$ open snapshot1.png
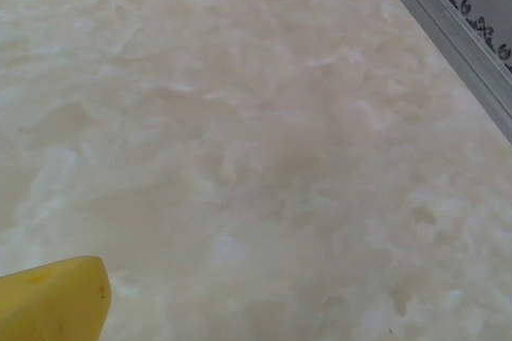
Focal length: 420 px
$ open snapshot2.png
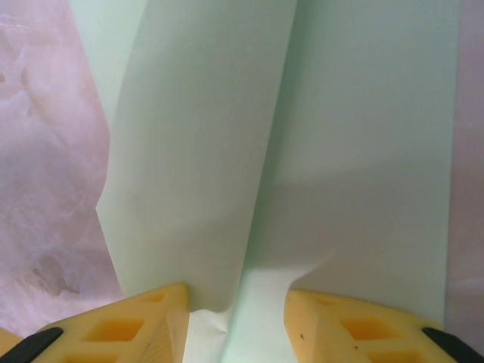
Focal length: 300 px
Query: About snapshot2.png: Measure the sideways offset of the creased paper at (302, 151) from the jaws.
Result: 0.014 metres right
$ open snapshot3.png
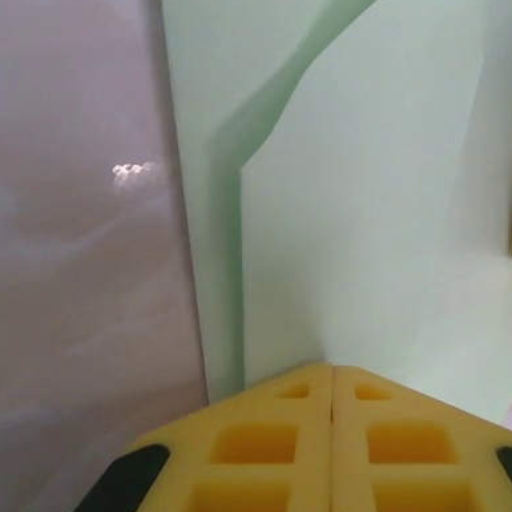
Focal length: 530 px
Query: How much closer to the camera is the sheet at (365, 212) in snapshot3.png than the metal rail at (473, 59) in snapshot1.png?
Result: 0.217 metres
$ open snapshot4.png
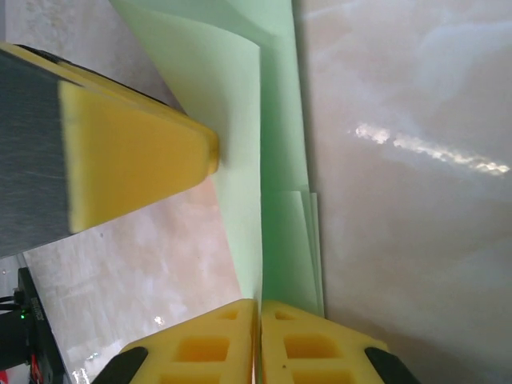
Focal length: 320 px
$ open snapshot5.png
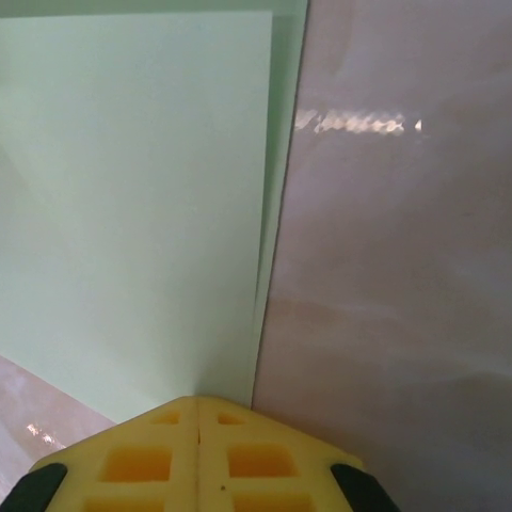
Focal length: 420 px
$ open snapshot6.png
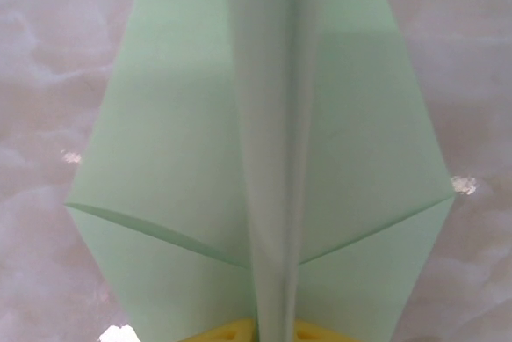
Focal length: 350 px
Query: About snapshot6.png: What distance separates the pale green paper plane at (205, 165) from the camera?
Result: ~0.090 metres
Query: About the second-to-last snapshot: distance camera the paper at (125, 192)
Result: ~0.087 metres
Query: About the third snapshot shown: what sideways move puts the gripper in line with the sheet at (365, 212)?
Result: 0.006 metres right
